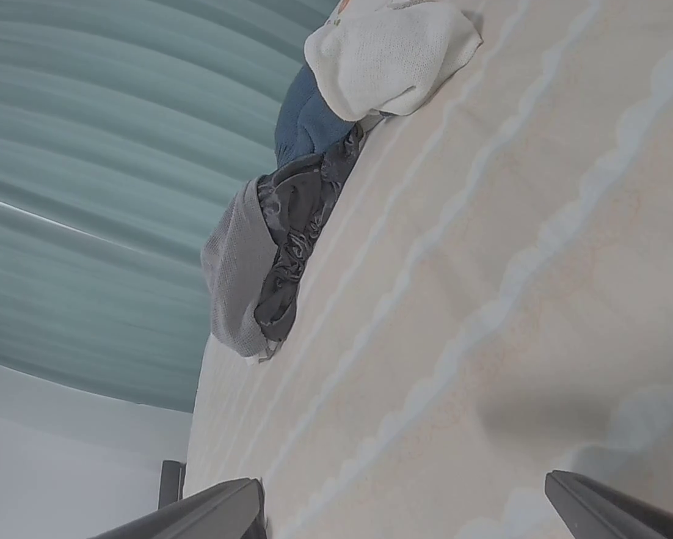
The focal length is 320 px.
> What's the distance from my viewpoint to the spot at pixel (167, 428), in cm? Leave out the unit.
245.5
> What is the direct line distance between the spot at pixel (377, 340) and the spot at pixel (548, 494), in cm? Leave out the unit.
14.7
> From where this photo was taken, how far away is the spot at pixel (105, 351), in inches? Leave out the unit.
82.2
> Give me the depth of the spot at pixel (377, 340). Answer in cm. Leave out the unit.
21.0
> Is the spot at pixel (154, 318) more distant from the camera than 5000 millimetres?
Nope.
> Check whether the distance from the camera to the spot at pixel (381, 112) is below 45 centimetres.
Yep.
